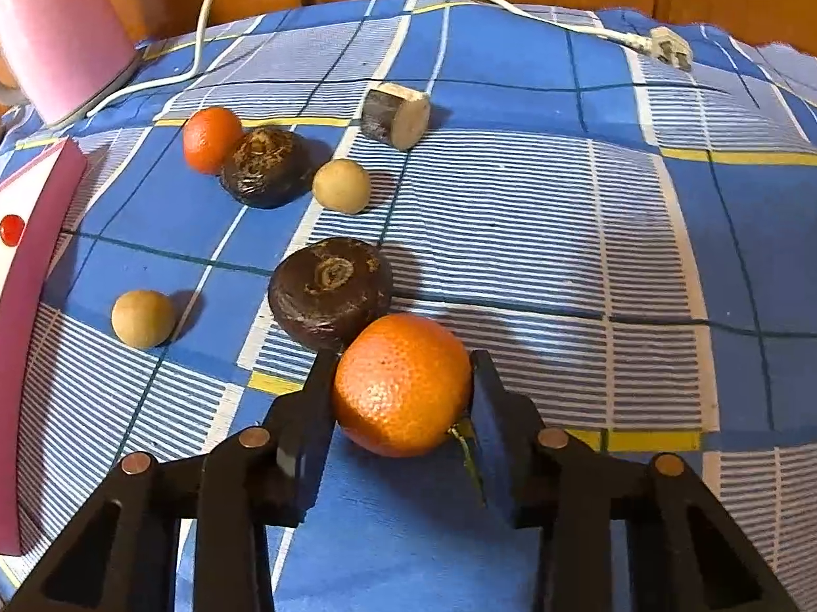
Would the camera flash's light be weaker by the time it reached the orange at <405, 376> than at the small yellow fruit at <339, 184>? no
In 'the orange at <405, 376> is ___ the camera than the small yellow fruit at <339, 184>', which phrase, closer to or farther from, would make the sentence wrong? farther from
